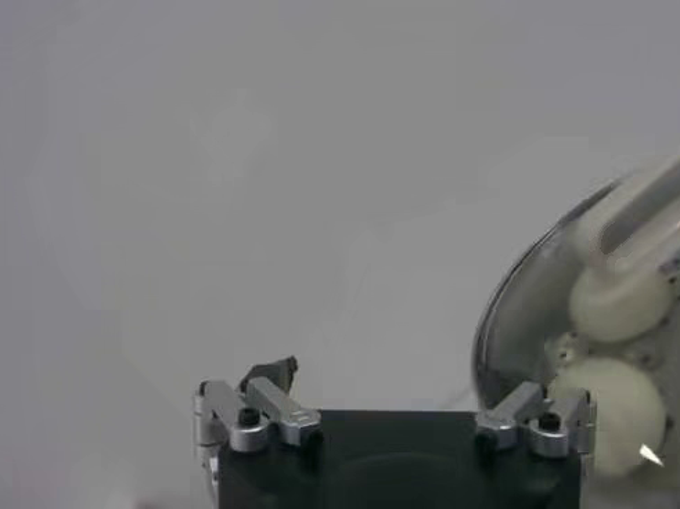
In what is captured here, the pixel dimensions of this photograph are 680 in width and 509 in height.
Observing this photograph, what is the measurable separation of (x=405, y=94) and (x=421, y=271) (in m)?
0.22

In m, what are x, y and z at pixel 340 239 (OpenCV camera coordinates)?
(0.001, -0.018, 0.577)

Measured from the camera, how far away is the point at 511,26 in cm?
52.3

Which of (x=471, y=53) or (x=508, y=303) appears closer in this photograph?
(x=508, y=303)

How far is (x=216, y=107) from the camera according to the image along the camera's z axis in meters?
0.53

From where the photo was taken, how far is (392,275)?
1.946 ft

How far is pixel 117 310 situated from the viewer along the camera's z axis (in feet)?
1.93

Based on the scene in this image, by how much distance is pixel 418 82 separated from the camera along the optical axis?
1.746 ft

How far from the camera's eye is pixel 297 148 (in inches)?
21.45

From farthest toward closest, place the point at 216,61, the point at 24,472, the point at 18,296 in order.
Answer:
the point at 24,472 > the point at 18,296 > the point at 216,61

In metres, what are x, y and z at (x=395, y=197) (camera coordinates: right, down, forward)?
(0.070, -0.072, 0.566)

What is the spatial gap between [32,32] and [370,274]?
1.511 feet

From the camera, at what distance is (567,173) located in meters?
0.57

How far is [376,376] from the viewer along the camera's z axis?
0.63m

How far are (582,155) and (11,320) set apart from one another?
747 mm

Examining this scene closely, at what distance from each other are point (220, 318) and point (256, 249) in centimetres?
10.4

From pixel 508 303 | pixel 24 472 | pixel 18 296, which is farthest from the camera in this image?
pixel 24 472

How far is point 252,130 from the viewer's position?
53.8 centimetres

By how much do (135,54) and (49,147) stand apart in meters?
0.14

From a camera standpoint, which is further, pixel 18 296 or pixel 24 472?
pixel 24 472

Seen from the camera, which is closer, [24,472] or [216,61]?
[216,61]

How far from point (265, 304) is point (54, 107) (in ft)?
1.07

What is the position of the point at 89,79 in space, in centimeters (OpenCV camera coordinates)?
(-27.6, -19.3, 51.8)
